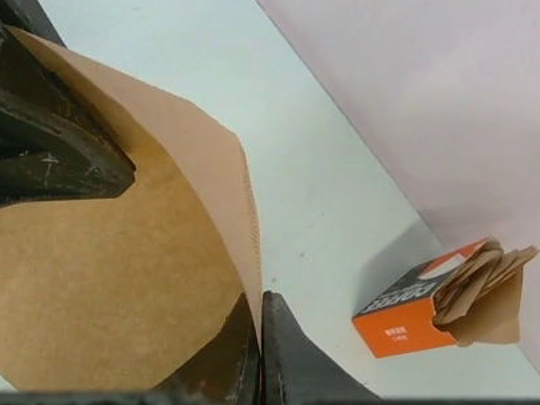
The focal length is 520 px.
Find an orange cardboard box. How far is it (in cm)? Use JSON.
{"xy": [460, 297], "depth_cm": 51.3}
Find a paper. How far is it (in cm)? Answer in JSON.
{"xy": [98, 293], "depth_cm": 17.0}
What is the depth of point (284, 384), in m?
0.08
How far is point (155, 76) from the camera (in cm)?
60.3
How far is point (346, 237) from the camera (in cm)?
64.9
